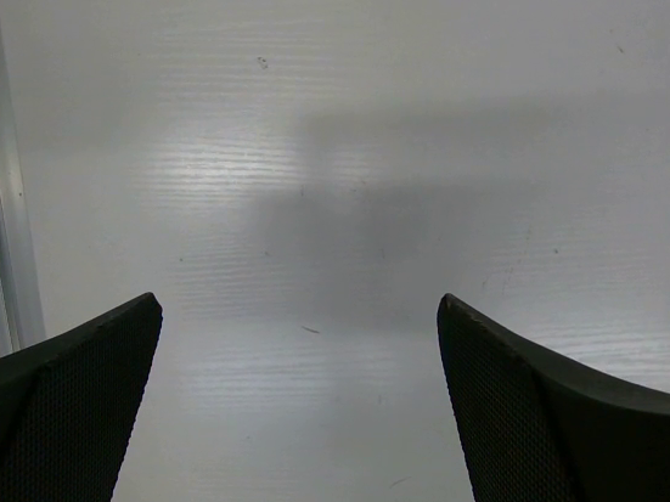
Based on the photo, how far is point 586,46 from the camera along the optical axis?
0.947 feet

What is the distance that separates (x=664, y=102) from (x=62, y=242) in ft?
1.259

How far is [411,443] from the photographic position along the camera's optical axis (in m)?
0.330

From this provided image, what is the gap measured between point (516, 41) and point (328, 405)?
25.7cm

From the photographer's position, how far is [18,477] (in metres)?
0.077

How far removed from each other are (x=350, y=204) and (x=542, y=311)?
0.145 m

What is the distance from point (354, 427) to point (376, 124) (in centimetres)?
20.0

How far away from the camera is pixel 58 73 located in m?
0.277

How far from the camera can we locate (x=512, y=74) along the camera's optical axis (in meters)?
0.289

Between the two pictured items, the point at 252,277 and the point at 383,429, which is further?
the point at 383,429

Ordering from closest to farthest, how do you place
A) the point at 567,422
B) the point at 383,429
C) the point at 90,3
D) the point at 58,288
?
the point at 567,422 → the point at 90,3 → the point at 58,288 → the point at 383,429

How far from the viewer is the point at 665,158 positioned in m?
0.302

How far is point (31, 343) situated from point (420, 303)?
26.0 cm

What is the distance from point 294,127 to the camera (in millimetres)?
289

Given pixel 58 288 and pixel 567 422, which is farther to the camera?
pixel 58 288

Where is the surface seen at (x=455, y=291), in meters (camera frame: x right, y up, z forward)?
(0.077, -0.026, 0.312)

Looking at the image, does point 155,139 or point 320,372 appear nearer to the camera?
point 155,139

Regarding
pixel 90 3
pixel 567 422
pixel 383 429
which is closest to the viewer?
pixel 567 422

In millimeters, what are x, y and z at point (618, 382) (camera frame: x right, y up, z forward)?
(49, -23, 83)

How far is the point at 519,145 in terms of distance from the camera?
297 mm

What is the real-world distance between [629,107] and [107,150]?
0.321 meters

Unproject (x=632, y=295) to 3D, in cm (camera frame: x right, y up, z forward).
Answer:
(19.4, -2.9, 31.8)

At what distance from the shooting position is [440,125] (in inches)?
11.53
